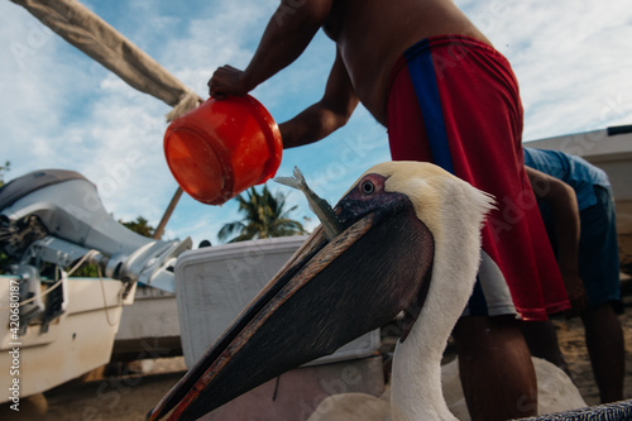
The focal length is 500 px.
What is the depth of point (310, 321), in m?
0.701
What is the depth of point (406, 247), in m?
0.778
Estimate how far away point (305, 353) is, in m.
0.696
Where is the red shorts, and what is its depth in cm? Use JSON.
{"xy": [483, 154], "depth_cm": 94.6}
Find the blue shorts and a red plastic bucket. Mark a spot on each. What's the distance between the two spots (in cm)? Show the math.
Blue shorts: at (597, 249), depth ≈ 166.5 cm
Red plastic bucket: at (223, 148), depth ≈ 111.8 cm
Offset in the image plane ≈ 116.6 cm
Depth offset = 166.5 − 111.8 = 54.7 cm
Total distance = √(offset in the image plane² + depth offset²) = √(116.6² + 54.7²) = 128.8 cm
